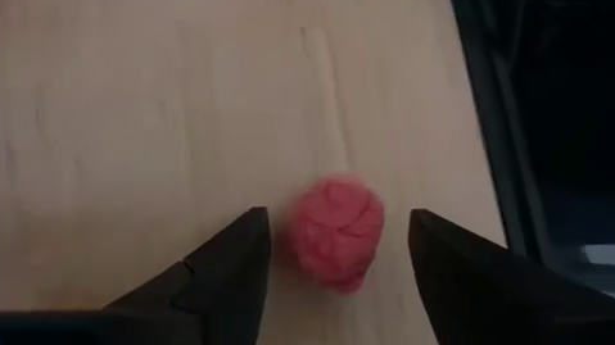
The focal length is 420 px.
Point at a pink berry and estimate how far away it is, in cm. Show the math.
Location: (337, 232)
Edge pixels: (310, 277), (355, 179)
Size in the image = sqrt((355 - 310)^2 + (277 - 179)^2) = 108 px
True size: about 2.7 cm
Depth = focal length * true size / size in the image = 420 * 2.7 / 108 = 10.5 cm
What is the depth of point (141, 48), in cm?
10.7
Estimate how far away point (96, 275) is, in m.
0.09
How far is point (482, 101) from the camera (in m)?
0.15
